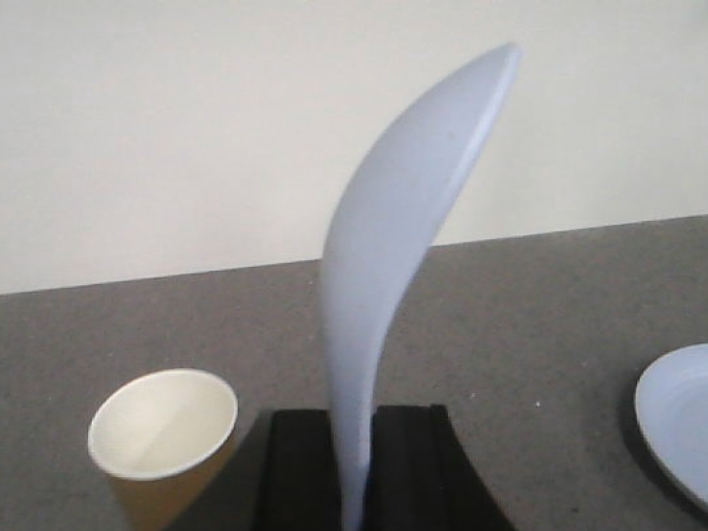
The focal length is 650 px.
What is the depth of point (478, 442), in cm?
55.0
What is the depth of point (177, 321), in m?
0.70
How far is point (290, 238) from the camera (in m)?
0.79
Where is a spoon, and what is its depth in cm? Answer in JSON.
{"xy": [399, 196], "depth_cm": 10.1}
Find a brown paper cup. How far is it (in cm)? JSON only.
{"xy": [158, 437], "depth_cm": 44.7}
